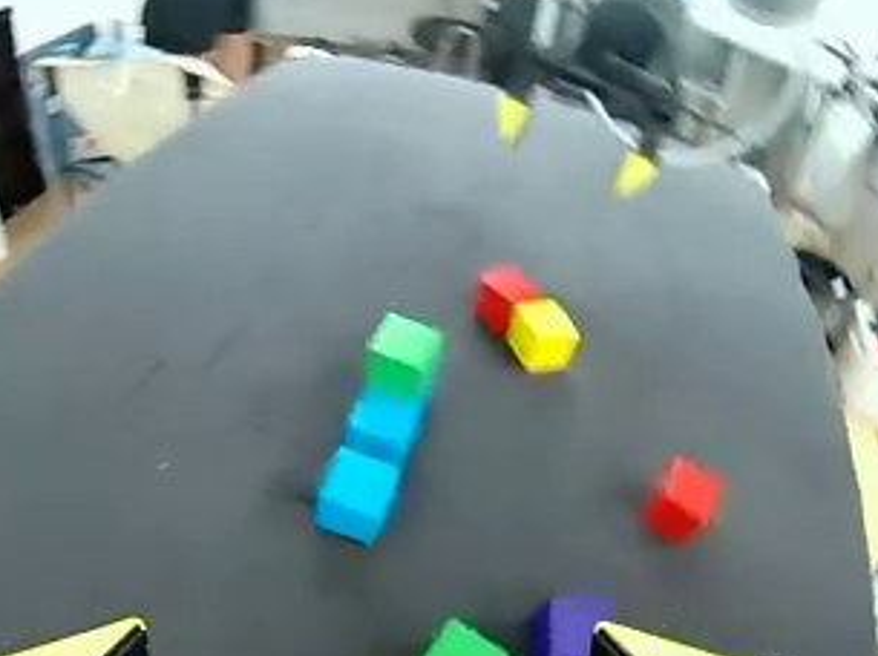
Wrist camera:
the blue cube at x=355, y=499 est. width: 34 mm.
the red cube at x=689, y=496 distance from the purple cube at x=565, y=620: 109 mm.
